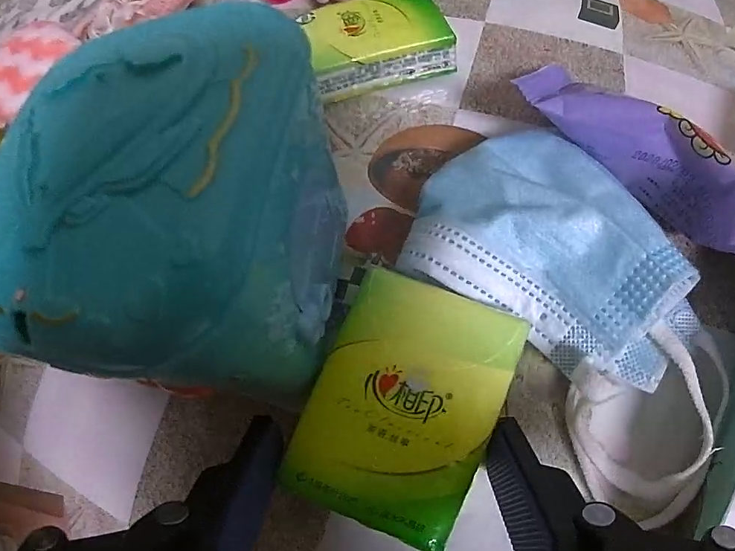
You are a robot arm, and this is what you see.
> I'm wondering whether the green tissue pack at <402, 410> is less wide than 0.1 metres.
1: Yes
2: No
1
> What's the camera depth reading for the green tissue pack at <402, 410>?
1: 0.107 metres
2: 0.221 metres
1
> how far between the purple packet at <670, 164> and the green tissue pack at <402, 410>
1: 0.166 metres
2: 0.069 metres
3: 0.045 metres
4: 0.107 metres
4
